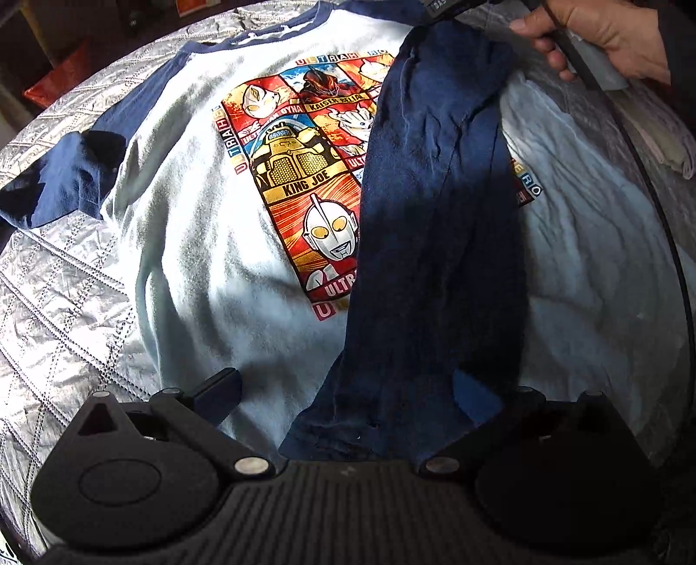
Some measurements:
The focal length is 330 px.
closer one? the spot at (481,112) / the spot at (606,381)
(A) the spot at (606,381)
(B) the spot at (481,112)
A
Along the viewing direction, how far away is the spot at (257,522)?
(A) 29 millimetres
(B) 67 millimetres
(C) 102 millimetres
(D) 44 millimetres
D
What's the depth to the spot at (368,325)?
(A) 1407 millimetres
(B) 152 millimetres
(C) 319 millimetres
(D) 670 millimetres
B
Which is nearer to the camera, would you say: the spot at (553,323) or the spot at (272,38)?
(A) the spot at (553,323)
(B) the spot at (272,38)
A
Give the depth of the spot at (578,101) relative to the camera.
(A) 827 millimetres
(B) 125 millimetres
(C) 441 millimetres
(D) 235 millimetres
D
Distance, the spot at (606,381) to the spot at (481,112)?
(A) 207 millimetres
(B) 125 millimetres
A
